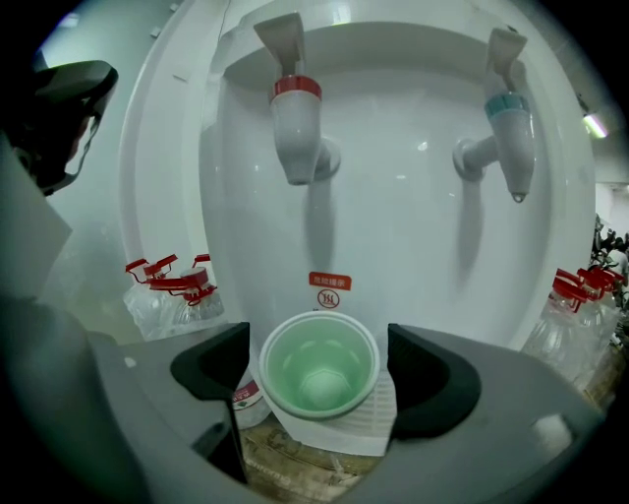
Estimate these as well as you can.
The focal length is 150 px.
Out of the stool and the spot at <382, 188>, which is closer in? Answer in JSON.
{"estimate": null}

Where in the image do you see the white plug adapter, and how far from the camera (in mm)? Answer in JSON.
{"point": null, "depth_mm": null}

Can you see the red tap? Answer in JSON.
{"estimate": true}

depth from camera for the spot at <390, 230>
Use mm. Answer in JSON.
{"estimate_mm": 94}

